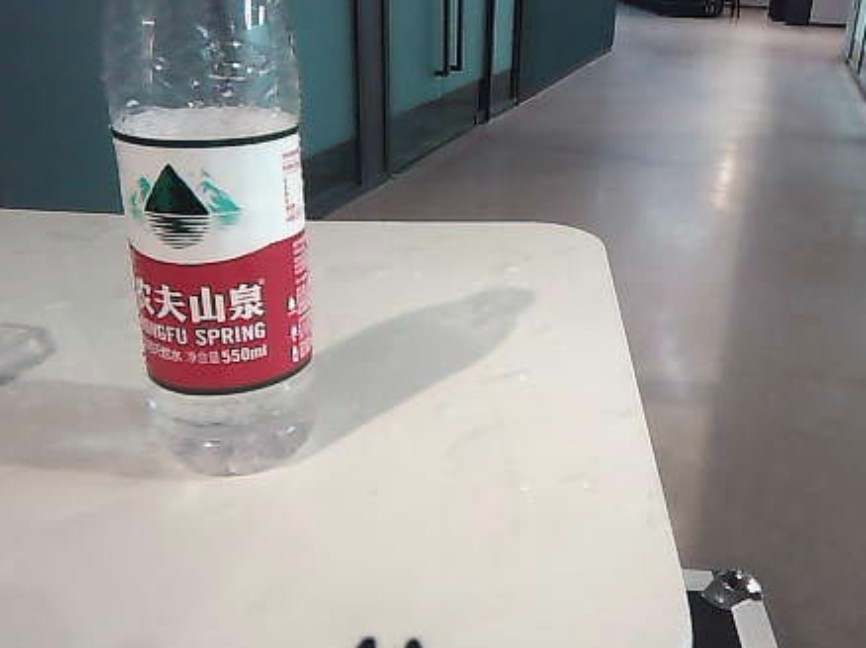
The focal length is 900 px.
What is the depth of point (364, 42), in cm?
358.5
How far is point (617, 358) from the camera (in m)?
0.447
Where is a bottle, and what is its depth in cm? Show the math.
Location: (202, 87)
Opposite edges: (119, 174), (299, 149)
Span in the image = sqrt((299 - 119)**2 + (174 - 149)**2) = 182 px
Real span ~ 6.0 cm
Distance = focal length * real span / span in the image = 900 * 6.0 / 182 = 29.7 cm
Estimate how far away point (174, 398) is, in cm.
32.9
